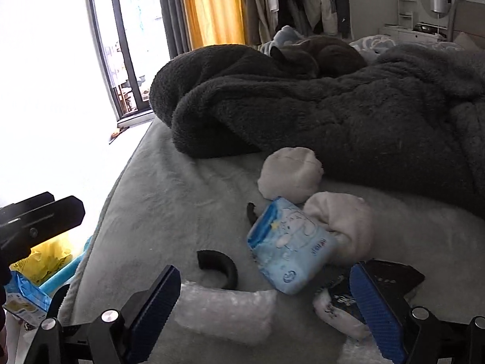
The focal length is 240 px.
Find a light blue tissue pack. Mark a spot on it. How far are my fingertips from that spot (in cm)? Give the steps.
Where the fingertips would meet: pixel (267, 265), depth ≈ 12.9 cm
Light blue tissue pack: pixel (290, 246), depth ≈ 18.8 cm
Ahead = object depth − fingertip depth = 18.8 − 12.9 = 5.9 cm
Right of the fingertips ≈ 1.9 cm
Down from the fingertips ≈ 0.1 cm
Distance = √(ahead² + right² + down²) = √(5.9² + 1.9² + 0.1²) = 6.2 cm
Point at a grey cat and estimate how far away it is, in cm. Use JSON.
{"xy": [316, 56], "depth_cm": 47.8}
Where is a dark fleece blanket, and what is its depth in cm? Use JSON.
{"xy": [218, 97], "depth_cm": 30.0}
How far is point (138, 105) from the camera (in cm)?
205.1
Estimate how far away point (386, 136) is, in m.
0.256
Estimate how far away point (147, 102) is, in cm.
206.1
